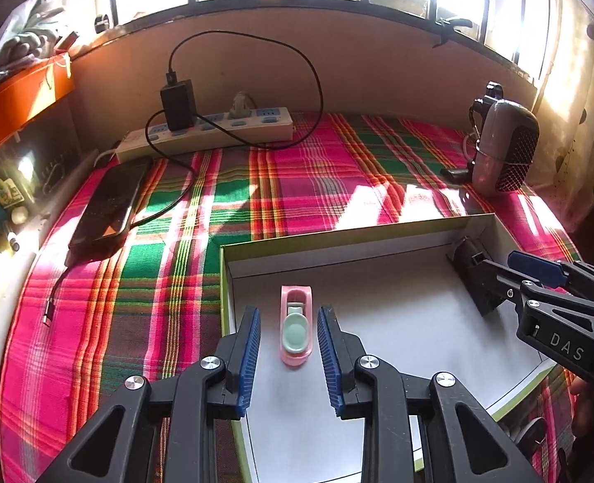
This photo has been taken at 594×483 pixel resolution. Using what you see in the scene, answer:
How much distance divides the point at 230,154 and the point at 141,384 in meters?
0.281

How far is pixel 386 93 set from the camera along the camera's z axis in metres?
0.390

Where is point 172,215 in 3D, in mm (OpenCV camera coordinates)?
(-117, -25, 220)

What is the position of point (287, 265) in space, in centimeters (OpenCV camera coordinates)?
(-0.7, 1.7, 17.4)

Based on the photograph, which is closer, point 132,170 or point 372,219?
point 372,219

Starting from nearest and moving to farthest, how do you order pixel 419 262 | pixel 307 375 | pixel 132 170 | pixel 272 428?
pixel 272 428 → pixel 307 375 → pixel 419 262 → pixel 132 170

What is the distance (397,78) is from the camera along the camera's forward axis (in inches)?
14.42

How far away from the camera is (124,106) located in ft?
1.062

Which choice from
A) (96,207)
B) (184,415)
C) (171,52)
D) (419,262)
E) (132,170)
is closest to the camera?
(184,415)

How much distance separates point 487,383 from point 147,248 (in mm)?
286

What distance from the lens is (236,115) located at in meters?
0.315

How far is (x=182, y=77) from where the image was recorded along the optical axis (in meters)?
0.321

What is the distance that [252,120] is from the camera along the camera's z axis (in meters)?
0.311

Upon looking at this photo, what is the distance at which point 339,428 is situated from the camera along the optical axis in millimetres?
110

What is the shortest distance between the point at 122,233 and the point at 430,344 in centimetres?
25.9

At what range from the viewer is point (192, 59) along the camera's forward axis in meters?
0.304

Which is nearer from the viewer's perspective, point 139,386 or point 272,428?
point 139,386

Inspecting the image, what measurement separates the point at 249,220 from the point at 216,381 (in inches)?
6.21

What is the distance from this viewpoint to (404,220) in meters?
0.223

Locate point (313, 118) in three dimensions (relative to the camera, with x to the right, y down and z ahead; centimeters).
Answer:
(2.9, -20.3, 38.4)

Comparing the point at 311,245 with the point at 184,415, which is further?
the point at 311,245

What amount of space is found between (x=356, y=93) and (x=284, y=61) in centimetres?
13.9

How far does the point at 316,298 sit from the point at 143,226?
170 millimetres
